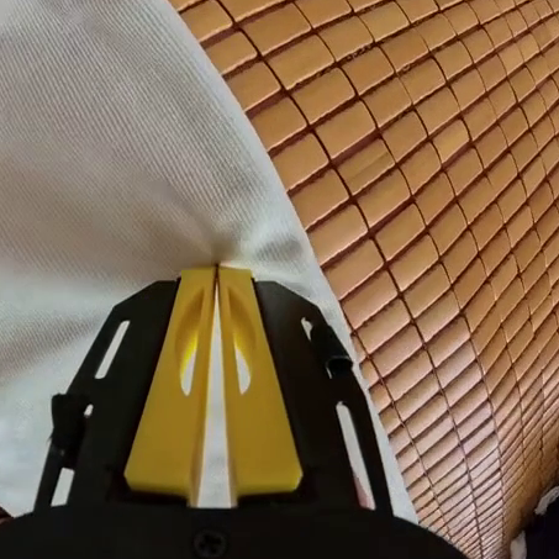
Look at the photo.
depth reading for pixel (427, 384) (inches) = 10.2
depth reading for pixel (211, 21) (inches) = 6.5
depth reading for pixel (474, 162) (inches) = 9.5
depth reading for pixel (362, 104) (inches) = 7.9
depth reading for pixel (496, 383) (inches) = 11.3
